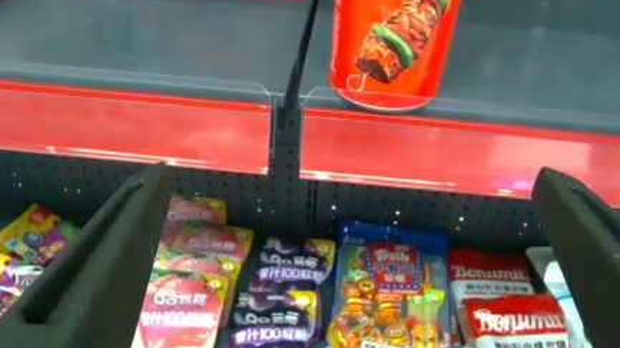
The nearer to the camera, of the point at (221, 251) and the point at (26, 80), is the point at (26, 80).
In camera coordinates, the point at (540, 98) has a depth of 0.276 meters.
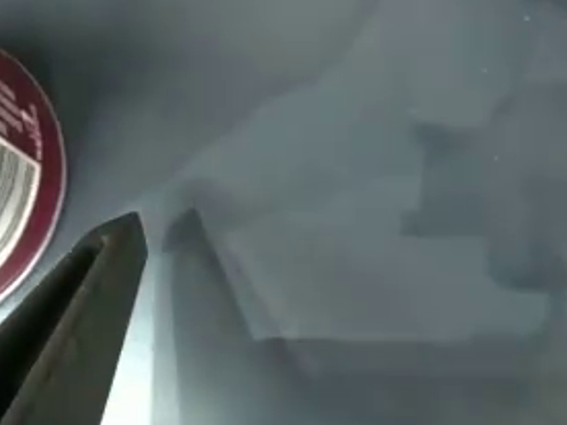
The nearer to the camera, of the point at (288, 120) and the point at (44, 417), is the point at (44, 417).
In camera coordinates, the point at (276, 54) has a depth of 0.161 meters.
